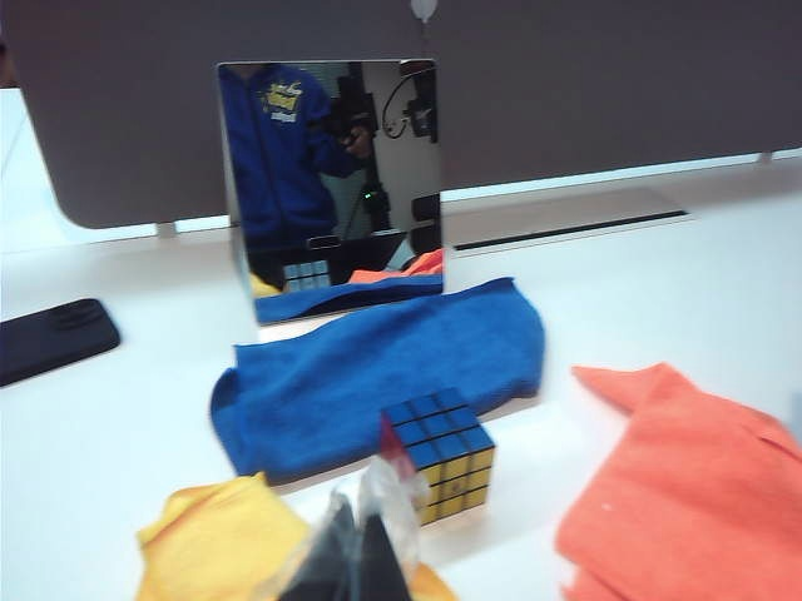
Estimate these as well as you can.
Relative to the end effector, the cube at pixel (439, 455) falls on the right.
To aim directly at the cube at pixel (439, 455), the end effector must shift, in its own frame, down.
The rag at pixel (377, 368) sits 40 centimetres from the gripper's fingertips.
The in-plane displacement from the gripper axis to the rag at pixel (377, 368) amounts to 2 centimetres left and 21 centimetres down.
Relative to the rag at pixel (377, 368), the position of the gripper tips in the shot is lower.
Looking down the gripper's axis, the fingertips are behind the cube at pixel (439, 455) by 20 centimetres.
